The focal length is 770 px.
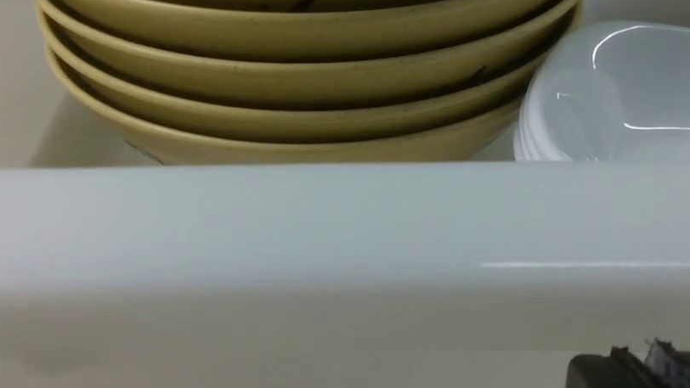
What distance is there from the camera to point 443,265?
12.4cm

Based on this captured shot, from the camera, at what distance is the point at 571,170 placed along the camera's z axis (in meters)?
0.138

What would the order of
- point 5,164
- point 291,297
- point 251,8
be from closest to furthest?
1. point 291,297
2. point 251,8
3. point 5,164

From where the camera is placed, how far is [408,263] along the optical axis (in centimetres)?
12.5

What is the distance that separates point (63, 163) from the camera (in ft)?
1.312

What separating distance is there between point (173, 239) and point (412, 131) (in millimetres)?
156

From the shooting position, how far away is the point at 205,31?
248 mm

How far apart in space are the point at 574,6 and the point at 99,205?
21.7 cm

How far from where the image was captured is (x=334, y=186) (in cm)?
13.6

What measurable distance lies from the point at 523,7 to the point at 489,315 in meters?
0.166

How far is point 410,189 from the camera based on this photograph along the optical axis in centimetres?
13.5

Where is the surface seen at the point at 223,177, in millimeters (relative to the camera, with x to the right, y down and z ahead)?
(-22, -3, 138)

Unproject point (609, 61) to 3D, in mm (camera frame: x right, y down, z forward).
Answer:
(92, -46, 269)

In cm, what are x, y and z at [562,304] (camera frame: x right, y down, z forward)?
(3.5, 1.8, 12.5)

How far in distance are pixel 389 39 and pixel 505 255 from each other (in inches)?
5.34

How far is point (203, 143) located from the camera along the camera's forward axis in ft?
0.889

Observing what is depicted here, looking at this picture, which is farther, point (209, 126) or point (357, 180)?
point (209, 126)

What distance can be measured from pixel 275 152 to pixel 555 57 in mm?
101

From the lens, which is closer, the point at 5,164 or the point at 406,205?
the point at 406,205

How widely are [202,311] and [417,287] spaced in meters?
0.036

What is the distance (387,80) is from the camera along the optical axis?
0.834 feet

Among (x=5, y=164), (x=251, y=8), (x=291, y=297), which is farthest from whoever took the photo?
(x=5, y=164)

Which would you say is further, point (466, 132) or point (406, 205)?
point (466, 132)
